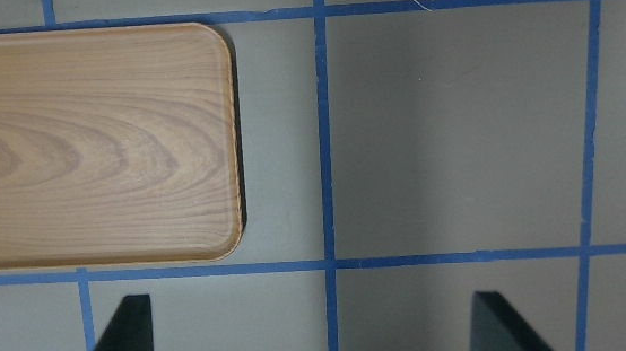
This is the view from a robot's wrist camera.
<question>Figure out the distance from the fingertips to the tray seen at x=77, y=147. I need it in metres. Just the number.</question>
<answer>0.38</answer>
